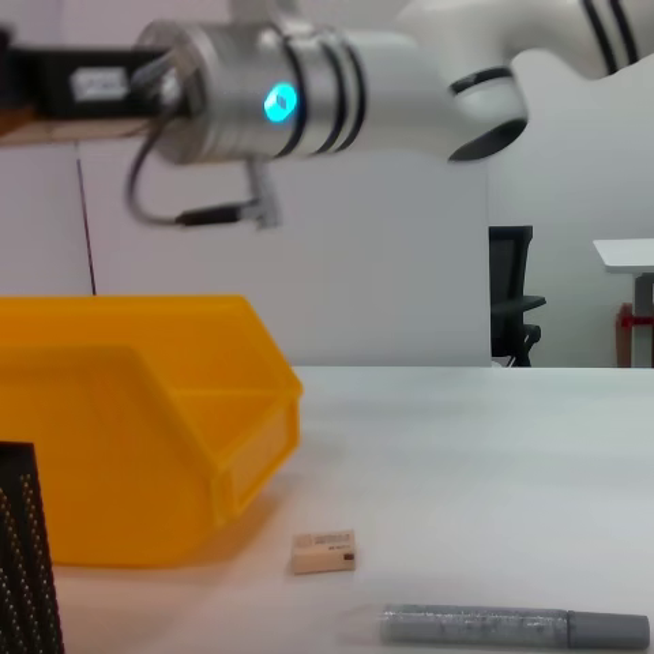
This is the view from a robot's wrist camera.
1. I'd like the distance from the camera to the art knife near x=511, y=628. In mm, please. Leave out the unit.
343
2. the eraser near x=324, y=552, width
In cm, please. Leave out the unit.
2.0
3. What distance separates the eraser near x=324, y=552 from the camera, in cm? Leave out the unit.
41.3
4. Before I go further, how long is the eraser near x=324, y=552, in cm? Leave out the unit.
3.1
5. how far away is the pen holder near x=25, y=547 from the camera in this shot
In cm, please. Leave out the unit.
28.1
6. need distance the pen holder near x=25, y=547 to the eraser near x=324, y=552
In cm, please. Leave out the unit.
16.0
